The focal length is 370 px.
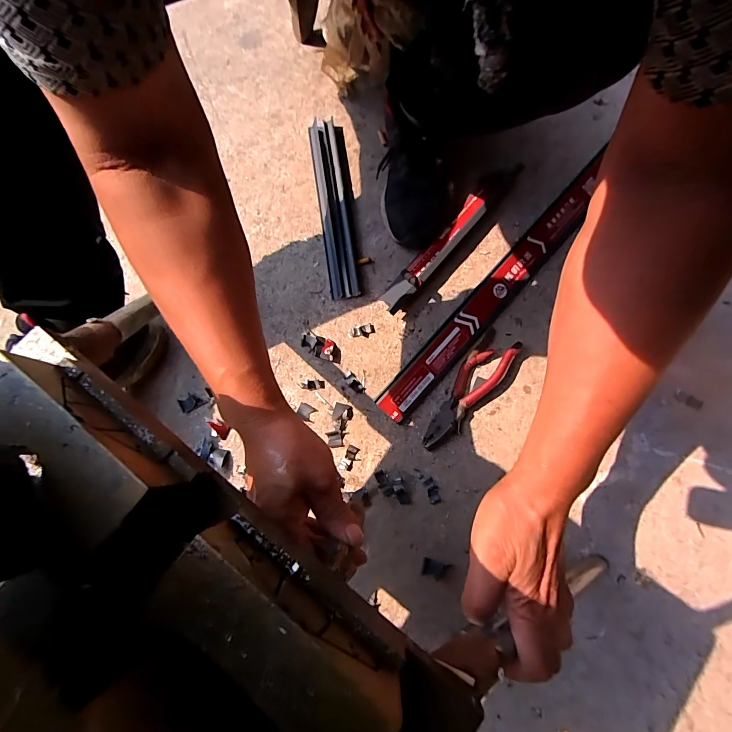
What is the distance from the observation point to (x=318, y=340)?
56.1 centimetres

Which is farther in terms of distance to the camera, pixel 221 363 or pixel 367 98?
pixel 367 98

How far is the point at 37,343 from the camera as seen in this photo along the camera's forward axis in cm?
24.8

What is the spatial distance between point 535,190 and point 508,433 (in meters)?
0.40

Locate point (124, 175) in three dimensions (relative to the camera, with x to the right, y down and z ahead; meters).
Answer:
(-0.166, -0.131, 0.253)

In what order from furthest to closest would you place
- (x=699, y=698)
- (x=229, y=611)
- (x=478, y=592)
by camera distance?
(x=699, y=698) > (x=478, y=592) > (x=229, y=611)

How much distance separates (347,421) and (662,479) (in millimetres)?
440

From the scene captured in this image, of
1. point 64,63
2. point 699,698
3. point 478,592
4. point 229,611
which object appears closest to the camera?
point 229,611

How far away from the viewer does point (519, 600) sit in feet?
0.88

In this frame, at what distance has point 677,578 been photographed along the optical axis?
474 millimetres

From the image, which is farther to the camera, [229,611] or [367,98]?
[367,98]

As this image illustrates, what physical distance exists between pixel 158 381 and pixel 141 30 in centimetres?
46.3

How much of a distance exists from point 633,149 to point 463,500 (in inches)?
17.05

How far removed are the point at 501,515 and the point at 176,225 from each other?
32.4 cm

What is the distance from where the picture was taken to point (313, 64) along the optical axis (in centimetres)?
67.4

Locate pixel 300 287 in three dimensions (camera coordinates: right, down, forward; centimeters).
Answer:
(-10.6, -12.7, 59.3)

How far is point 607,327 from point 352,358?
36.6 cm

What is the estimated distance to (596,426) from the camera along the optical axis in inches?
10.48

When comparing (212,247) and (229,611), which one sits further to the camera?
(212,247)

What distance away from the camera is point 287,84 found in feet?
2.20

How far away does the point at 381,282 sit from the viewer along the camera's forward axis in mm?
587

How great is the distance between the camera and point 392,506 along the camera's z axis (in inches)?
20.24

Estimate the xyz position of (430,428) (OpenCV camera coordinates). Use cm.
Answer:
(9.2, 8.8, 52.4)
